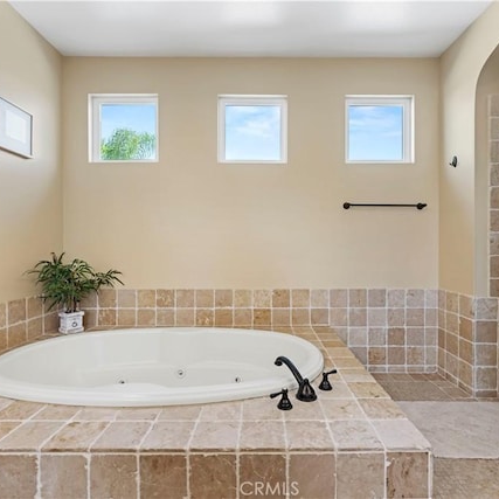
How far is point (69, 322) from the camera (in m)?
2.473
